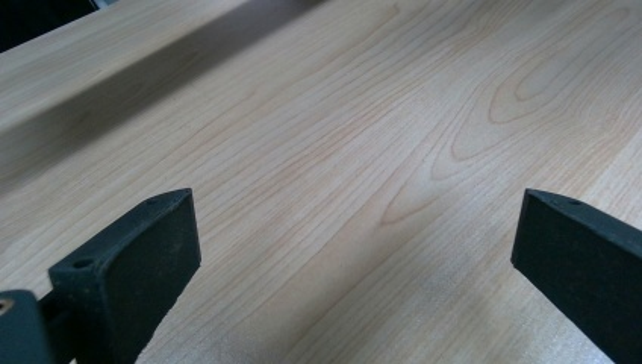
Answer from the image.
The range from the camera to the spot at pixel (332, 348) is 4.3 inches.
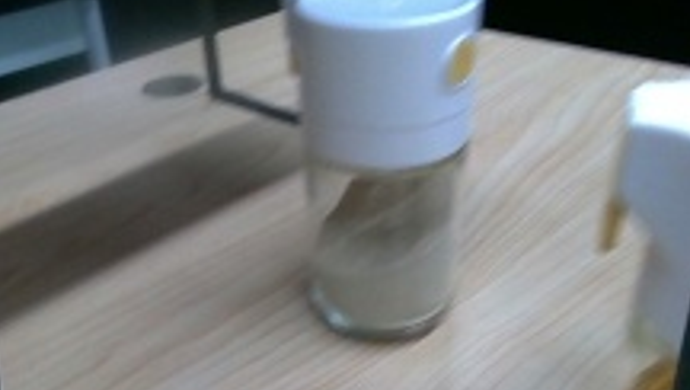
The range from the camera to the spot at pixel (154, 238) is 11.8 inches.
